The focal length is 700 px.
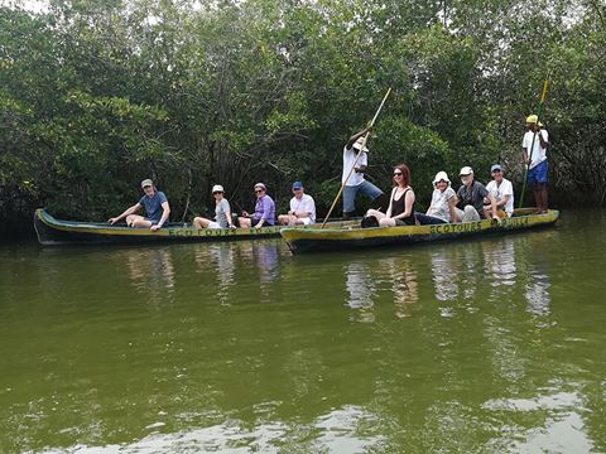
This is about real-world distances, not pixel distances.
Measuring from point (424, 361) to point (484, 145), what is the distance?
1218cm

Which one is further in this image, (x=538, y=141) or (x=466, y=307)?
(x=538, y=141)

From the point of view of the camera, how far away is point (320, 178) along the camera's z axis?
15.4m

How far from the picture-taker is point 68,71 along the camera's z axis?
39.7 feet

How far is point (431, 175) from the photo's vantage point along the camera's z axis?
1470 cm

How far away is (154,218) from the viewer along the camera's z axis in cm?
1135

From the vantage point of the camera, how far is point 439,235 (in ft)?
30.5

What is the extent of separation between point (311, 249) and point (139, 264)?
2.09m

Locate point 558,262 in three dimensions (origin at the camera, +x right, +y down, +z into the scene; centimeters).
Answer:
(260, 37, 707)

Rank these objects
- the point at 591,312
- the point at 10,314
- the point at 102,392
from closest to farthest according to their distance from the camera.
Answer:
the point at 102,392 < the point at 591,312 < the point at 10,314

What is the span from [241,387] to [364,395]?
635mm

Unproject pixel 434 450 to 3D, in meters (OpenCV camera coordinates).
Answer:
(0.51, 0.87, 2.71)

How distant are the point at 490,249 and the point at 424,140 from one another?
5622 millimetres

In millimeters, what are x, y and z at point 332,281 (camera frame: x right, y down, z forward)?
(274, 506, 6486)

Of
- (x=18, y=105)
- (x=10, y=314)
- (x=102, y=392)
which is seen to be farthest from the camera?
(x=18, y=105)

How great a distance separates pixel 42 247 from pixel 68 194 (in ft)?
5.87

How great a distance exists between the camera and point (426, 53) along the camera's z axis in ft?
47.7

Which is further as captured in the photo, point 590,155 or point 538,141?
point 590,155

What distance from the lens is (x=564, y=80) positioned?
15592mm

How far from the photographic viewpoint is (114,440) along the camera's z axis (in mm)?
2973

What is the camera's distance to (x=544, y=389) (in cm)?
328

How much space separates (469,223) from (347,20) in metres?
6.87

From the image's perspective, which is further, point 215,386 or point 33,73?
point 33,73
